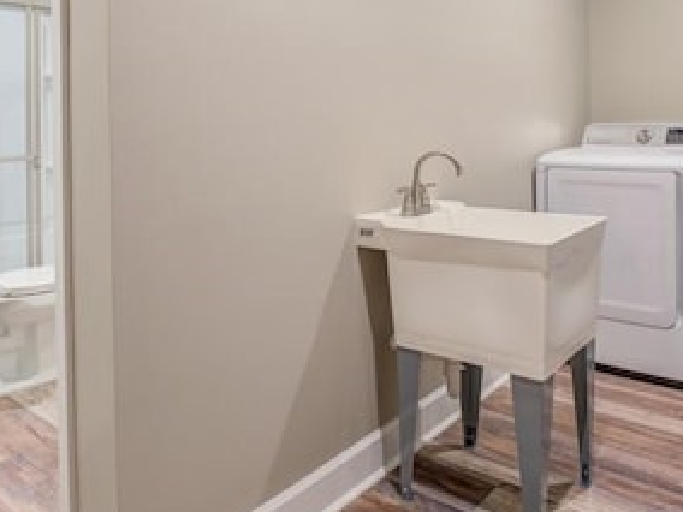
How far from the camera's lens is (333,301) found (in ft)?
6.44

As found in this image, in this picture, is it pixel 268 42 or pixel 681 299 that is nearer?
pixel 268 42

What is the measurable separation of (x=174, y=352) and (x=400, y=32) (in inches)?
49.5

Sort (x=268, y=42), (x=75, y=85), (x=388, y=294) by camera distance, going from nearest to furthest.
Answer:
(x=75, y=85) < (x=268, y=42) < (x=388, y=294)

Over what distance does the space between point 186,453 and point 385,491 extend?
0.77m

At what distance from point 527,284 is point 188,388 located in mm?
869

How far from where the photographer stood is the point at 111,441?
4.74 feet

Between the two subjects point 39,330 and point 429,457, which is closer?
point 429,457

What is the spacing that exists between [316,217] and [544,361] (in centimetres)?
71

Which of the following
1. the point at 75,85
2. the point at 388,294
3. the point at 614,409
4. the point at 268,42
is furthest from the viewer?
the point at 614,409

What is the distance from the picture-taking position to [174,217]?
1472 millimetres

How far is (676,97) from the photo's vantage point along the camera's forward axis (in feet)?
11.2

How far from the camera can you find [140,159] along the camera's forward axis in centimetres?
138

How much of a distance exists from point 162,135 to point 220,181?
20cm

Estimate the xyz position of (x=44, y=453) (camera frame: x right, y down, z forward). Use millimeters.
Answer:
(-1022, 655, 2376)

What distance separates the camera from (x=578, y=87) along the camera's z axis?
3.55 m

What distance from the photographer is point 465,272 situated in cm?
180

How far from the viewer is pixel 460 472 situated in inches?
87.2

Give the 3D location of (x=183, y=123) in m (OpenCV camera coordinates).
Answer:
(-0.36, -0.31, 1.46)

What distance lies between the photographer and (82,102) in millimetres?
1370

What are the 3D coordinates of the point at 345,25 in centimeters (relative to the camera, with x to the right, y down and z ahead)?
(1, -69, 186)

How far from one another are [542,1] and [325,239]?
195 centimetres

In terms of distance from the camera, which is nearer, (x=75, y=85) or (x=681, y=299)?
(x=75, y=85)
